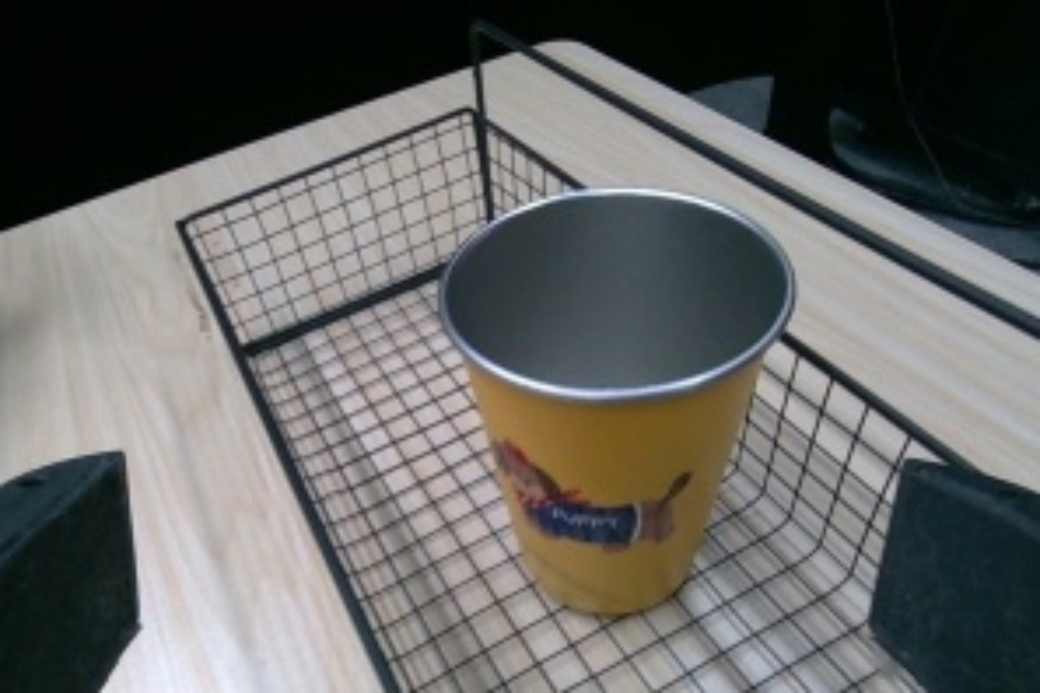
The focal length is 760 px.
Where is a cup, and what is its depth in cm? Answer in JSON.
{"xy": [614, 435], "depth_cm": 17.2}
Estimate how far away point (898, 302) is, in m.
0.330
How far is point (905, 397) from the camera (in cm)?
29.4
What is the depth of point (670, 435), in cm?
17.3
